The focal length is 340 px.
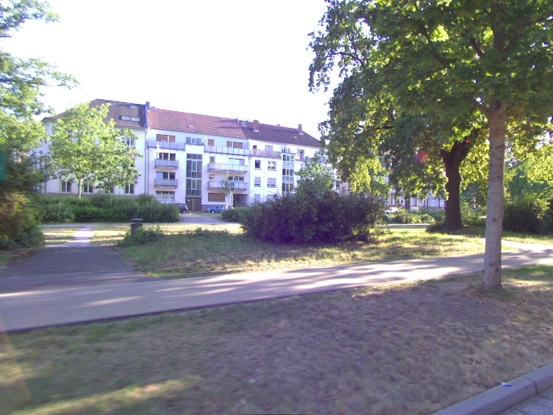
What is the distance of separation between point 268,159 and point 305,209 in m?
49.6

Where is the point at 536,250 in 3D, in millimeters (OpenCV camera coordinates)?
(8228, 1320, 10708)

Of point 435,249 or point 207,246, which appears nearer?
point 207,246

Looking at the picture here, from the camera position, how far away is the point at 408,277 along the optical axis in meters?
6.24

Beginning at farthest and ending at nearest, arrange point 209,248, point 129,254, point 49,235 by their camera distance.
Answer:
point 49,235 → point 209,248 → point 129,254

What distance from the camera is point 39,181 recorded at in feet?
28.4

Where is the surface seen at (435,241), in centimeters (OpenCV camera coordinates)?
(548, 111, 1172)

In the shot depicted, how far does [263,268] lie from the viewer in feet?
22.7

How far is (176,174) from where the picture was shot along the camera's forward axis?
51.5 metres

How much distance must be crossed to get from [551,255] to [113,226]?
2086cm

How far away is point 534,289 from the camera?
5444 millimetres

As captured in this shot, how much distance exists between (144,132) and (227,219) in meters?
28.2

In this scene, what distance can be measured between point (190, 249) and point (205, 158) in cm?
4659

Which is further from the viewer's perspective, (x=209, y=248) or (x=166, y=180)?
(x=166, y=180)

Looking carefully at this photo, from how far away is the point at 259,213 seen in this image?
9407mm

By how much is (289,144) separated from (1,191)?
55442mm

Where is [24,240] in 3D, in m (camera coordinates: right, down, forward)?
(-5.98, 0.75, 8.09)

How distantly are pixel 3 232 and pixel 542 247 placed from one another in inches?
630

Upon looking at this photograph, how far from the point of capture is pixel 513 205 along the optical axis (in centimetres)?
1830

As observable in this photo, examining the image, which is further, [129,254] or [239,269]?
[129,254]

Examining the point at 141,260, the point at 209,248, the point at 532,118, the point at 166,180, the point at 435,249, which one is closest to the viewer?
the point at 532,118

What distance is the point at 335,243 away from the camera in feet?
33.6

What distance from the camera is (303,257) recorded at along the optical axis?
8209 mm
